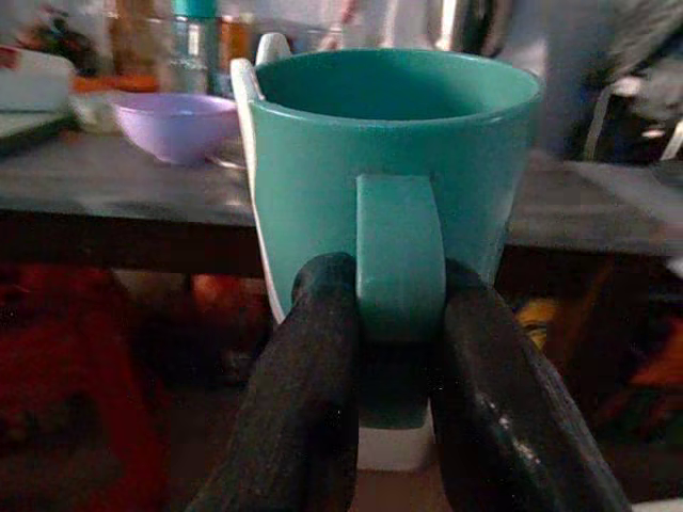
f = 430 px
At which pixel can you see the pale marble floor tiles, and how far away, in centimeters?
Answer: I can't find the pale marble floor tiles in this picture.
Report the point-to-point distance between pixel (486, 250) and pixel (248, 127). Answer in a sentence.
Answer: Measured point to point, pixel (486, 250) and pixel (248, 127) are 6.7 cm apart.
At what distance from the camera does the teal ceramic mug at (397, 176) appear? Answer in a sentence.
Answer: From the lens, the teal ceramic mug at (397, 176) is about 8.4 cm away.
